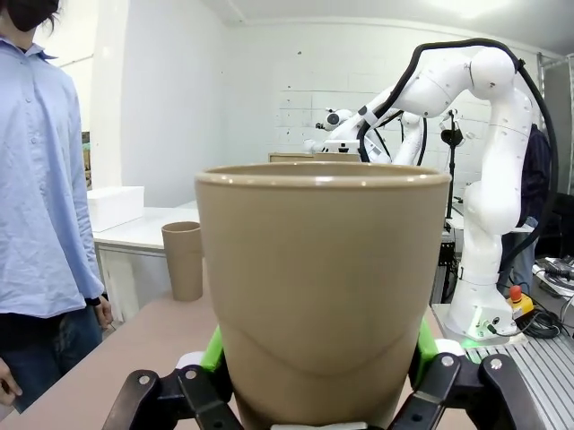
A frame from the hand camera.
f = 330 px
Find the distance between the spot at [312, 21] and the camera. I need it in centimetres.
317.9 centimetres.
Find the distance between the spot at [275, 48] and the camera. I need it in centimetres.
333.5 centimetres.
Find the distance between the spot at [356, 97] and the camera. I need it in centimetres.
333.8 centimetres.
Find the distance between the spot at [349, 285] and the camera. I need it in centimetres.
6.9 centimetres.
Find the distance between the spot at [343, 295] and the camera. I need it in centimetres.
7.0 centimetres.
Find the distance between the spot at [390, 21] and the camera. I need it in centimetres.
302.5 centimetres.
